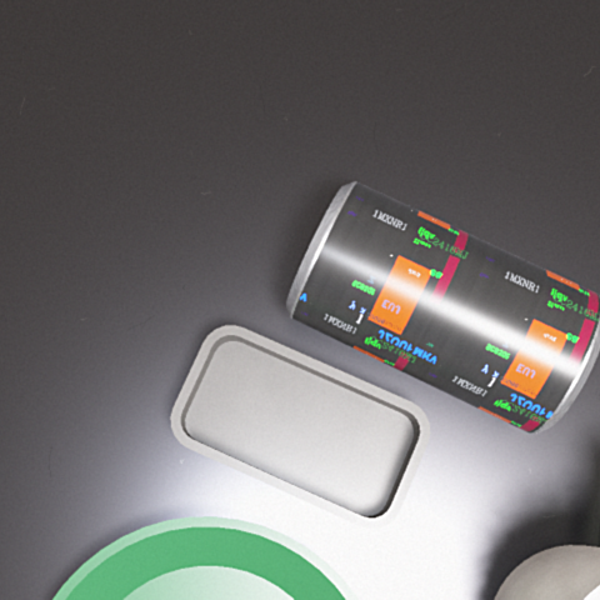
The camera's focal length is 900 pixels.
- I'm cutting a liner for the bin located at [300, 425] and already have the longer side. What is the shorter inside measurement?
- 0.049 m
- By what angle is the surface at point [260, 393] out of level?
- 0°
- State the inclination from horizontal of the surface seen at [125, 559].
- 39°
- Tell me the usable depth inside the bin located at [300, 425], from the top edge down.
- 0.020 m
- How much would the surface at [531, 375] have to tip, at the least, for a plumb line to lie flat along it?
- 60°
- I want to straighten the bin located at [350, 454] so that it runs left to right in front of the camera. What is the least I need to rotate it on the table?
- 24°
